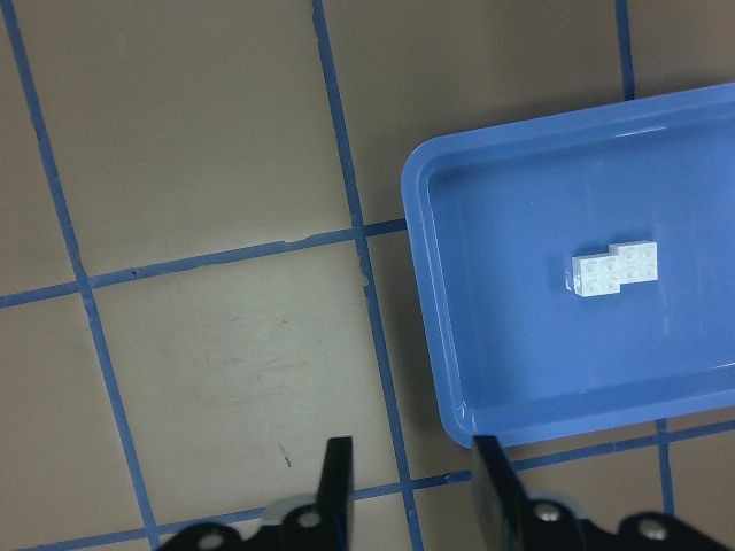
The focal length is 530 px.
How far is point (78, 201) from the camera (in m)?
0.45
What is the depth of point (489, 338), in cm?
47.0
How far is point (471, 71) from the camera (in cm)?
43.5
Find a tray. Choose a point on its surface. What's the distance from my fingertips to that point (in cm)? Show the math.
Where the fingertips would meet: at (411, 467), depth ≈ 16.0 cm
Tray: at (505, 357), depth ≈ 47.4 cm
Ahead = object depth - fingertip depth = 47.4 - 16.0 = 31.4 cm
Right of the fingertips ≈ 10.7 cm
Down from the fingertips ≈ 1.6 cm
Distance = sqrt(ahead^2 + right^2 + down^2) = sqrt(31.4^2 + 10.7^2 + 1.6^2) = 33.2 cm
